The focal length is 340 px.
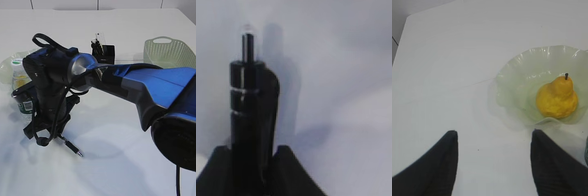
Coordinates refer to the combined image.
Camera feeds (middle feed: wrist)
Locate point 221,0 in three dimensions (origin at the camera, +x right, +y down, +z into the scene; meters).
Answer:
(-0.025, -0.034, 0.115)

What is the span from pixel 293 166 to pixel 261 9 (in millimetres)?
55

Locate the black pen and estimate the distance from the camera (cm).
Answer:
(250, 112), 10.6 cm

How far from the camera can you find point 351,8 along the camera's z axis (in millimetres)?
123

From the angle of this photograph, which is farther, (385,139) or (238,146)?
(385,139)

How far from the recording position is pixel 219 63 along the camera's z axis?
0.396ft

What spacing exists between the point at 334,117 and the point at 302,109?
0.013 meters

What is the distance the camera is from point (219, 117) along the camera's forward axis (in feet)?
0.413

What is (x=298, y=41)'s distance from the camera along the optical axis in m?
0.123

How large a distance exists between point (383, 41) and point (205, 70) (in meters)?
0.065

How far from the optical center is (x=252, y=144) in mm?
108

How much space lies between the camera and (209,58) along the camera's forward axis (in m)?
0.120

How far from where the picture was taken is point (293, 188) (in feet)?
0.293

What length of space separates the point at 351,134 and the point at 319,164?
0.017 m

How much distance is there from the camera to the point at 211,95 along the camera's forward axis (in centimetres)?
12.3

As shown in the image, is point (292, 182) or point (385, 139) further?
point (385, 139)

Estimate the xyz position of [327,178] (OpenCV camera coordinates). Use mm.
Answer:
(13, 32, 139)

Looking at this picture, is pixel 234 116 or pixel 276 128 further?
pixel 276 128
